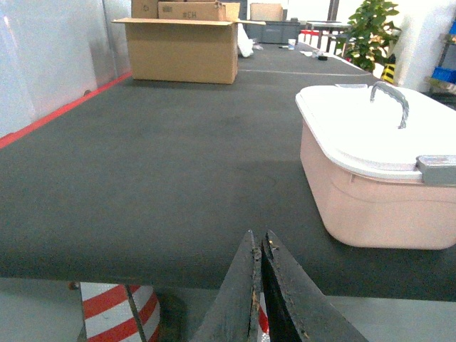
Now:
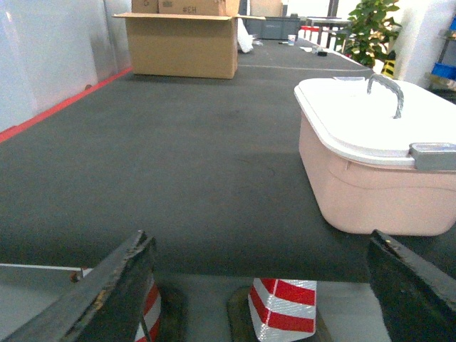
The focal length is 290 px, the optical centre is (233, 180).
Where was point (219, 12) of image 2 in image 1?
[219, 17]
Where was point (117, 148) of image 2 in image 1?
[115, 156]
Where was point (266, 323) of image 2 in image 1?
[266, 332]
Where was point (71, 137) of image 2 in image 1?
[69, 144]
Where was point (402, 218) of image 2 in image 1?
[407, 231]
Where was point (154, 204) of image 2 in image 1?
[153, 216]
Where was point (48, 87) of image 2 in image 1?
[47, 93]
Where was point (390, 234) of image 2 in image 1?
[395, 247]
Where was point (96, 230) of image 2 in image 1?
[92, 243]
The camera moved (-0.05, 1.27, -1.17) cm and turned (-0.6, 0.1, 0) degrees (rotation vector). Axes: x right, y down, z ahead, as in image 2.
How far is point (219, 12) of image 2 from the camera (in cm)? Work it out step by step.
Match in image 1: (219, 17)
Lens distortion: small
With the camera's turn undone = (219, 17) rotated by (0.6, -0.1, 0) degrees = (218, 13)
Shift in x = 218 - 219 = -1 px, too small to triangulate
Depth by eye ≈ 118.2 cm
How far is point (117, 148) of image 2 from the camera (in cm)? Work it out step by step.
Match in image 1: (115, 156)
Lens distortion: small
With the camera's turn undone = (115, 156) rotated by (0.6, -0.1, 0) degrees = (114, 153)
Shift in y = 153 - 148 = 5 px, too small to triangulate
Depth by eye ≈ 66.1 cm
